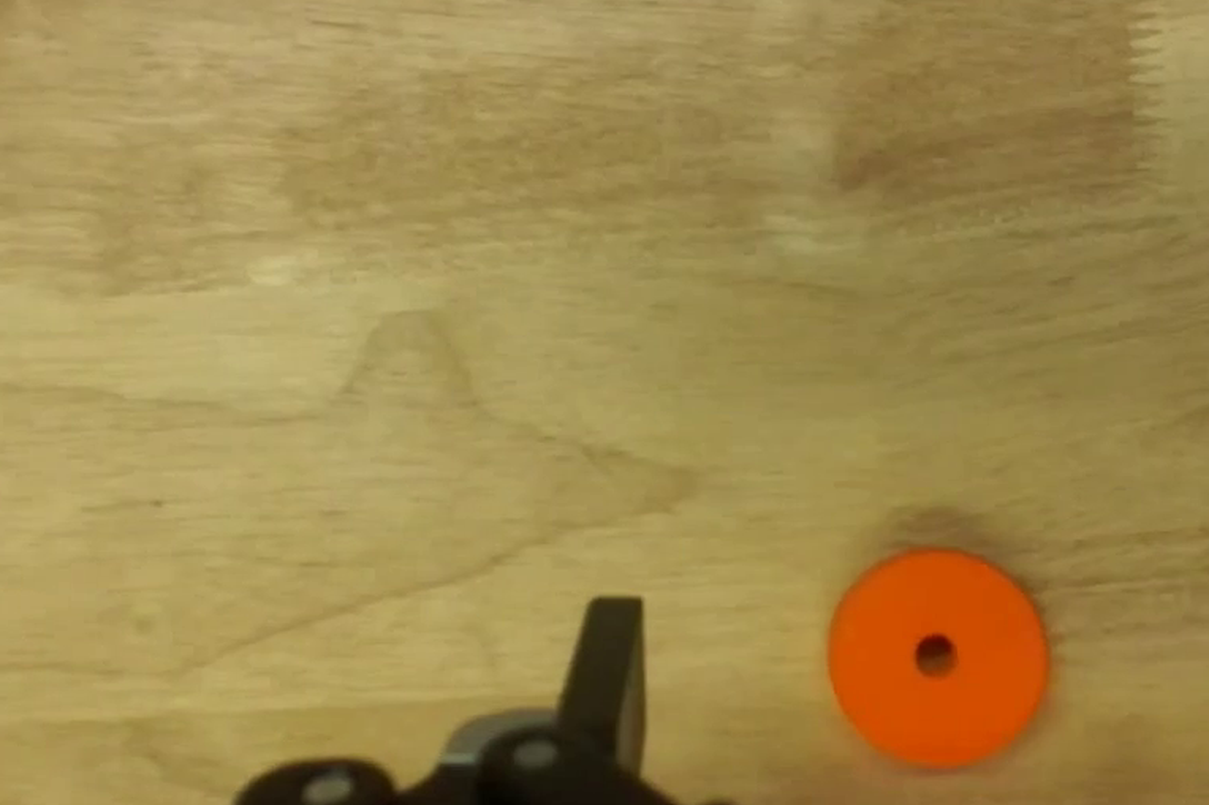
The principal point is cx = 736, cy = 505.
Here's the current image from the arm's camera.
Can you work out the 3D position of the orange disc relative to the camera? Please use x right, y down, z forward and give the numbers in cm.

3.5, 3.4, 20.1

